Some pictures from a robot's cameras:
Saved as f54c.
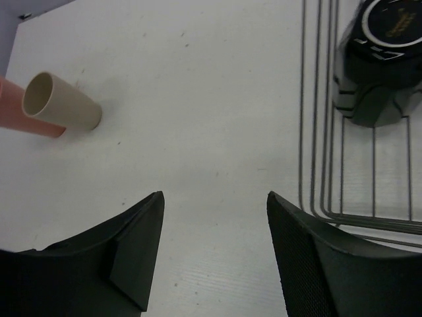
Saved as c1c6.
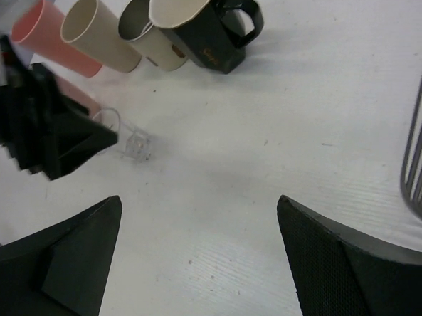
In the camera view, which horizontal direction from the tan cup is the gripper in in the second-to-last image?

right

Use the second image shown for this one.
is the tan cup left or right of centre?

left

